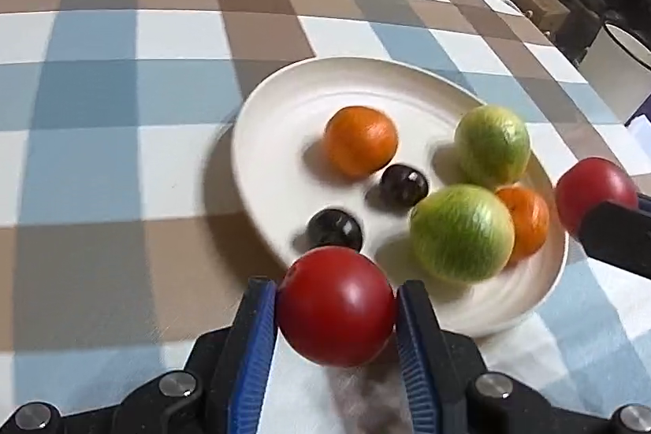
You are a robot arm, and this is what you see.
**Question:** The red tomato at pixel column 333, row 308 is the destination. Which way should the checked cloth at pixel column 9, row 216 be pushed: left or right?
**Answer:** Right

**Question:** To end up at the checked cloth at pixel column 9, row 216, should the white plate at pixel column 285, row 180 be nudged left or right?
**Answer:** Left

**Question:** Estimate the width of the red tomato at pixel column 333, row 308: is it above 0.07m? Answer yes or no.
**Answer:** No

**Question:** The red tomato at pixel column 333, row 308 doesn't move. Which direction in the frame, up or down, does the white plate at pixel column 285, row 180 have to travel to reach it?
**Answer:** Down

